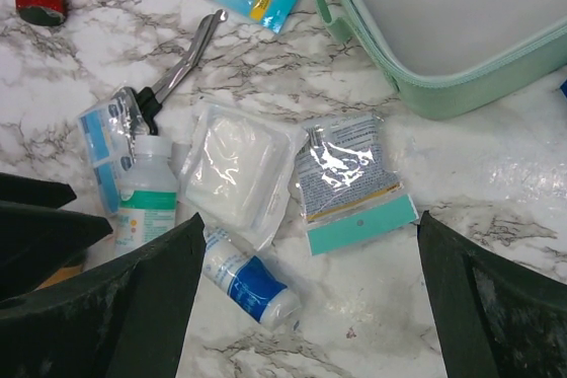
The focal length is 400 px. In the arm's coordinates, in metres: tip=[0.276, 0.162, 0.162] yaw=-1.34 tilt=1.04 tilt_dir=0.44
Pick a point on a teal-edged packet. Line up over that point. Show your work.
Teal-edged packet: at (354, 200)
Spot straight below the gripper: (380, 226)
Gap right in the image ≈ -0.018 m
Gap up in the image ≈ 0.019 m
Image right, in the arm's axes = (cos(yaw), sin(yaw)) = (cos(-1.34), sin(-1.34)) = (0.229, -0.973)
Image up, in the arm's axes = (-sin(yaw), cos(yaw)) = (0.973, 0.229)
Move = gap right × image right + gap up × image up = -0.018 × (0.229, -0.973) + 0.019 × (0.973, 0.229) = (0.014, 0.022) m
Target = tip + move = (0.276, 0.162) + (0.014, 0.022) = (0.290, 0.184) m
Distance to move = √(0.014² + 0.022²) = 0.026 m
Lined up before moving (within 0.02 m)? 0.026 ≥ 0.02, so no
